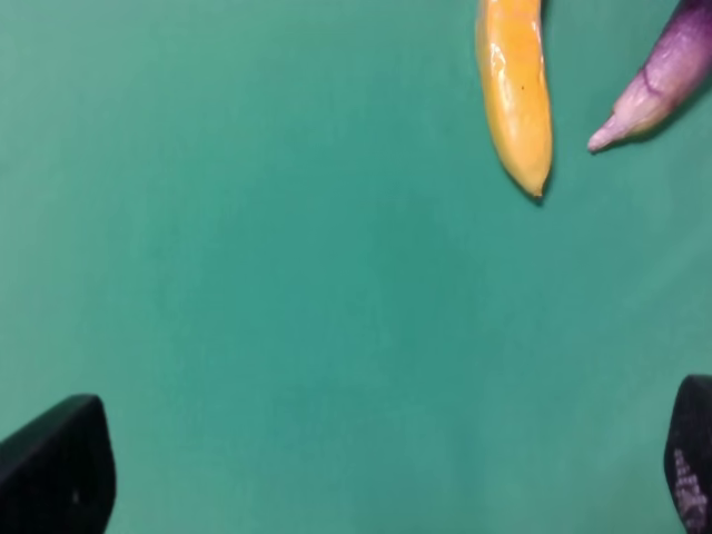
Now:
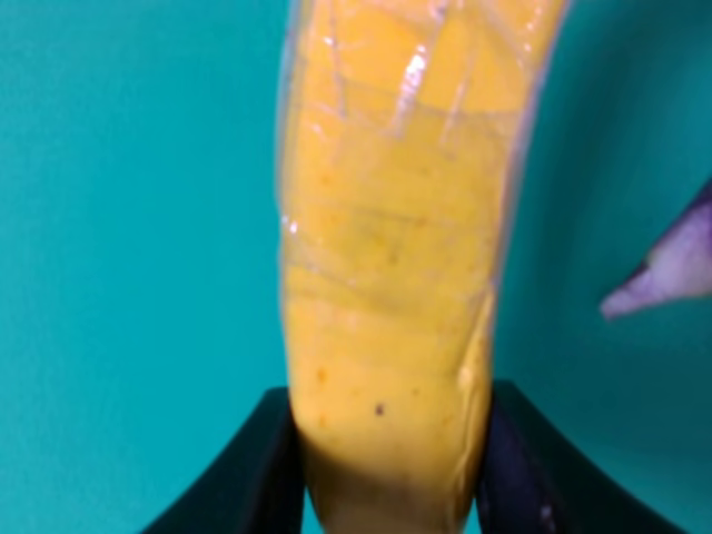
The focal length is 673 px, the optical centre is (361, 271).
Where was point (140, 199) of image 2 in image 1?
[326, 61]
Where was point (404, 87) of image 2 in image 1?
out of view
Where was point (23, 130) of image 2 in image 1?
[261, 17]
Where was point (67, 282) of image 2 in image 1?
[270, 107]
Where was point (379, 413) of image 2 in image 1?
out of view
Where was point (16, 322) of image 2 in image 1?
[230, 130]
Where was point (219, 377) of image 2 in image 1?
[359, 177]
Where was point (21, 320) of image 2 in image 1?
[234, 130]
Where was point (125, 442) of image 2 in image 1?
[288, 218]
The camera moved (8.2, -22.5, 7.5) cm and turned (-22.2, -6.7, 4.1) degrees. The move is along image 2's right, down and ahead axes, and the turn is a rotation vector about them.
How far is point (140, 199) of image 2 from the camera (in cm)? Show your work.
Same point in image 1: (326, 61)
Lens distortion: small
With the camera's turn undone = (326, 61) rotated by (22.2, 6.7, -4.1) degrees = (377, -283)
Shift in y = -283 - 199 = -482 px
Pixels from centre = -283 - 271 = -554 px
Depth = (focal length * move down - pixels from centre * move ahead) / shift = (673 * (-22.5) - (-554) * 7.5) / (-482) = (-15142.5 - (-4155)) / (-482) = -10987.5 / (-482) = 22.8 cm
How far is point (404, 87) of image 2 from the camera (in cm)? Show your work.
Same point in image 1: out of view, so can't triangulate
Depth ~ 9.7 cm
